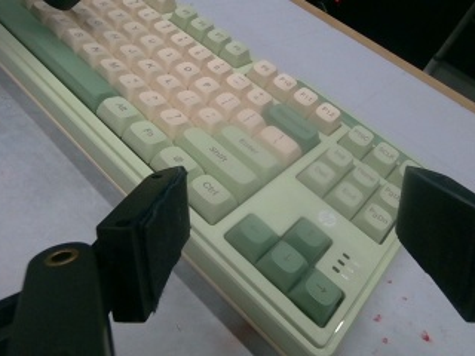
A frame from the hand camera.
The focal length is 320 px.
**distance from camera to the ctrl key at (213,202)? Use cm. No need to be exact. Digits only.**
15

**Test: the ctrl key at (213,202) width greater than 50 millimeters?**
No

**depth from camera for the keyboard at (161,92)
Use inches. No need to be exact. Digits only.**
8

